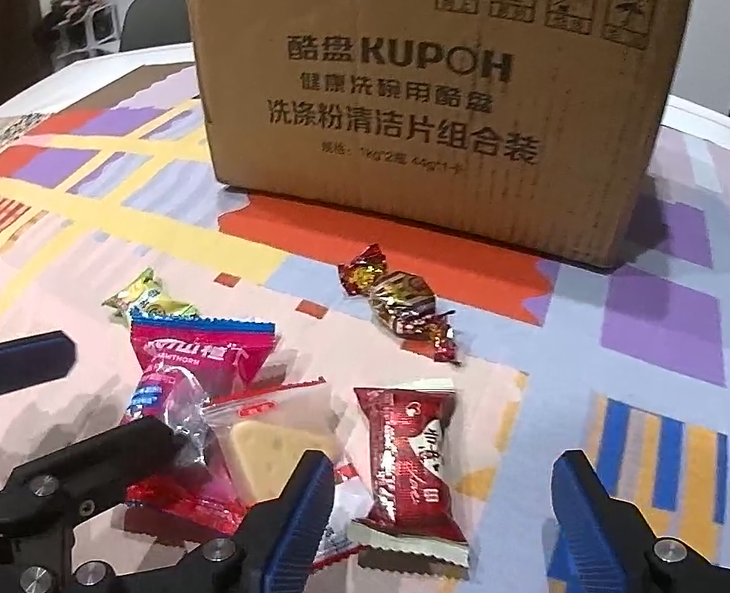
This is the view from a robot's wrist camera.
Operator: What distance is there between the red packet @ (409,464) and point (653,73) in cm? A rough figure will do. Tell me briefly.
Robot: From the red packet @ (409,464) to point (653,73) it is 16 centimeters.
Operator: Point (699,508) further away than point (301,226)?
Robot: No
Operator: From this vantage point, how far off is the red packet @ (409,464) in cm? A rough figure will do. Answer in a sentence.
Robot: The red packet @ (409,464) has a depth from the camera of 13 centimeters.
Operator: What depth would a depth sensor at the camera report for point (727,516) in cm? A rough figure will do. Tell me briefly.
Robot: By my estimate, point (727,516) is 11 centimeters from the camera.
